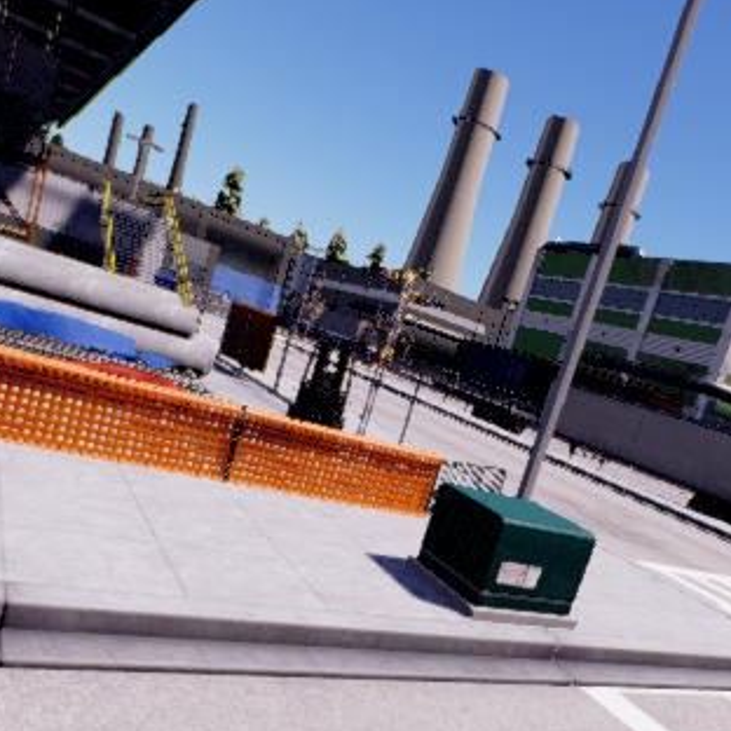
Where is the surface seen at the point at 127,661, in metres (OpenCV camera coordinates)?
(-1.61, 2.04, 5.08)

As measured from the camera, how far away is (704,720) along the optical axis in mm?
6827

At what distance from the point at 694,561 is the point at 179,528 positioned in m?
14.1

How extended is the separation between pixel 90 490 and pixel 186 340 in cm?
1365

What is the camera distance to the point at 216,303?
84.4 metres

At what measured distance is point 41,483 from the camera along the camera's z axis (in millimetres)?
7914

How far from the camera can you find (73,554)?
627 cm

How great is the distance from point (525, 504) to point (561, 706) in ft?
8.79

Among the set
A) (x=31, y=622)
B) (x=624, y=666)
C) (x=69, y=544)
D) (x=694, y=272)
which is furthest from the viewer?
(x=694, y=272)

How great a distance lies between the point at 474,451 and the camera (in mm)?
27167

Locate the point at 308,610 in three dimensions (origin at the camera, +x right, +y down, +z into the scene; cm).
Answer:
(-49, 212, 629)

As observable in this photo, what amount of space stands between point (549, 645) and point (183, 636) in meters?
3.69

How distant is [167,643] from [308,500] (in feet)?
16.6

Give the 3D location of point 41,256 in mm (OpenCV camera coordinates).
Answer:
(-8430, -2574, 22487)

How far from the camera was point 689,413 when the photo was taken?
50162mm

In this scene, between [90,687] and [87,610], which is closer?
[90,687]

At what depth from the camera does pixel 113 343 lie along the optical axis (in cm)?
1890

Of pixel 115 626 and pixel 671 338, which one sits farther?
pixel 671 338

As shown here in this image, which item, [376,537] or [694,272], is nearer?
[376,537]

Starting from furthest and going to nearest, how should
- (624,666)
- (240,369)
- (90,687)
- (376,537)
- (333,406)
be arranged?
1. (240,369)
2. (333,406)
3. (376,537)
4. (624,666)
5. (90,687)

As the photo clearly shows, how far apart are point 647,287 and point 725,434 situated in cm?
3031

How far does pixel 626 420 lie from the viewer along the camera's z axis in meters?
34.7

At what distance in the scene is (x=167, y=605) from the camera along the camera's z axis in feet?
18.5
